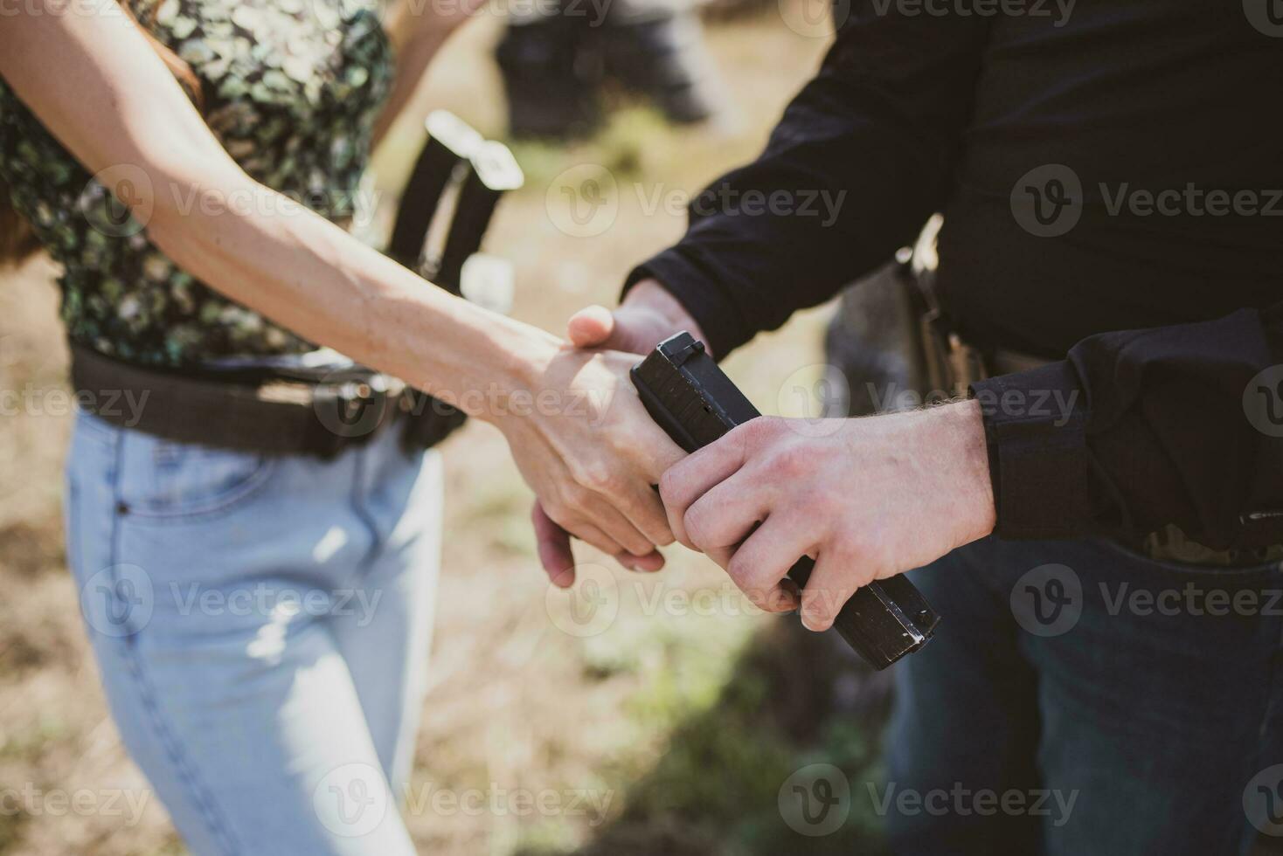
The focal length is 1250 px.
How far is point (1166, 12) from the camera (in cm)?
64.0
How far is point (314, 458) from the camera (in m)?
0.789
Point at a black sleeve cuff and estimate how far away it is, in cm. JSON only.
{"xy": [1038, 452], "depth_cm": 61.0}
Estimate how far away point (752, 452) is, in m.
0.655
